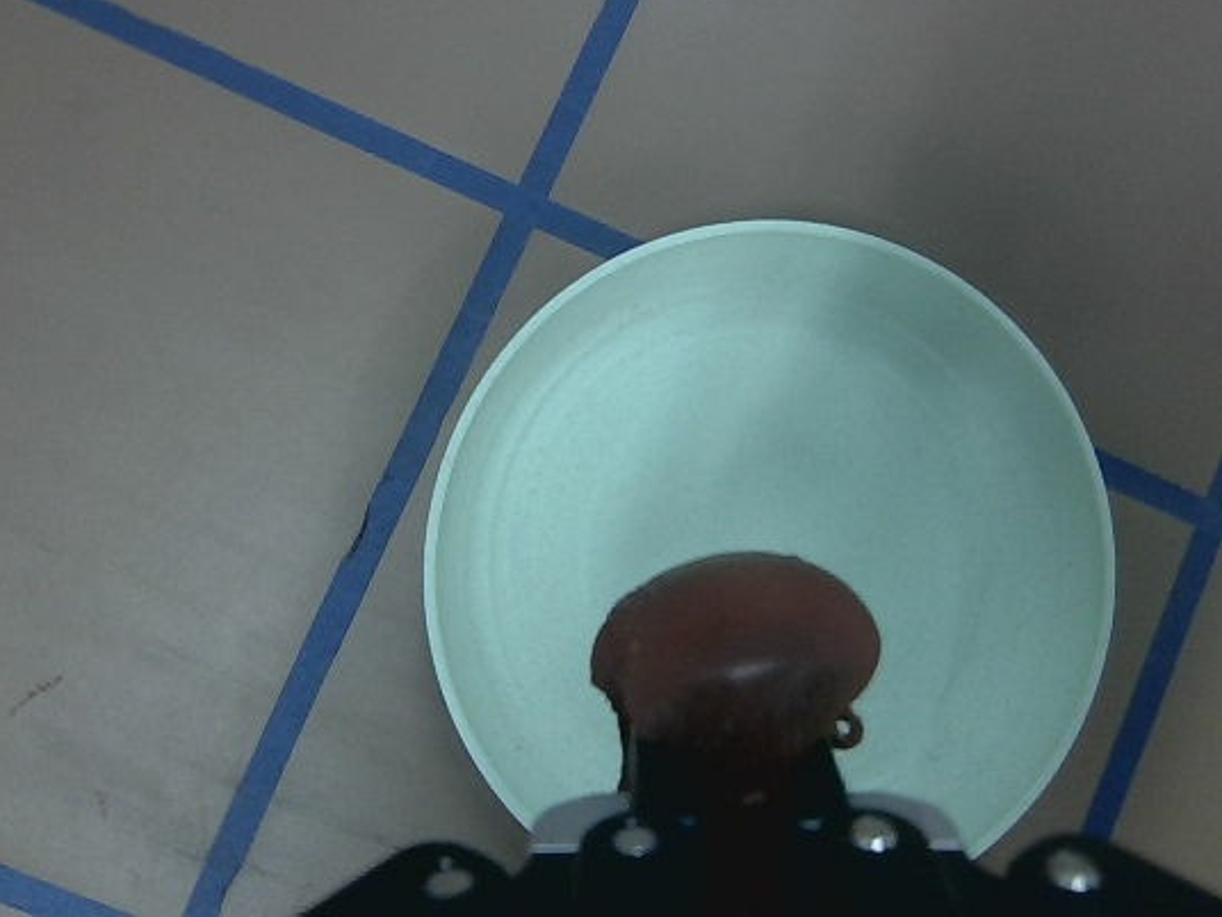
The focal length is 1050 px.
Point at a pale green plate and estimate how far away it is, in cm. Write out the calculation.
Location: (774, 386)
Edge pixels: (431, 508), (1112, 550)
Span in pixels = sqrt((1112 - 431)^2 + (550 - 508)^2) = 682 px
Physical span: about 19.6 cm
Depth = focal length * physical span / span in pixels = 1050 * 19.6 / 682 = 30.2 cm
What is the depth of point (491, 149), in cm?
32.4
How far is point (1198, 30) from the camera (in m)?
0.35
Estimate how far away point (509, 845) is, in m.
0.31
